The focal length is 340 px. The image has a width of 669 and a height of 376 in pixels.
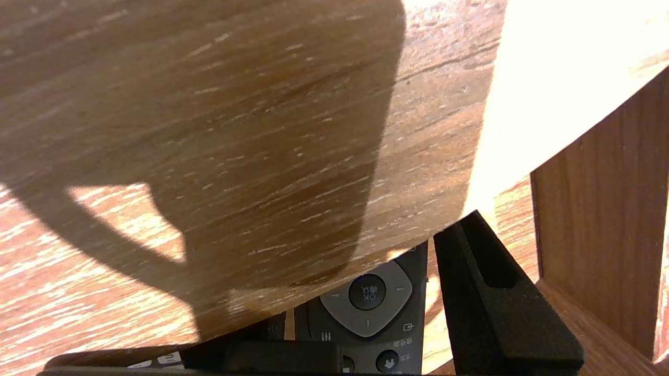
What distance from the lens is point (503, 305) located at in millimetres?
59

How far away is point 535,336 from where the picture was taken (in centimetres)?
5.4

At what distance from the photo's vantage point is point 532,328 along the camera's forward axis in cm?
5.5

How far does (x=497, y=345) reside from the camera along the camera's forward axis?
54 mm

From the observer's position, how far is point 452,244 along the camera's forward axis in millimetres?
75

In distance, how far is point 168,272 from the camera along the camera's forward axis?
61 millimetres

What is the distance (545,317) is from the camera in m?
0.06

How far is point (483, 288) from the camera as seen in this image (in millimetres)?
62
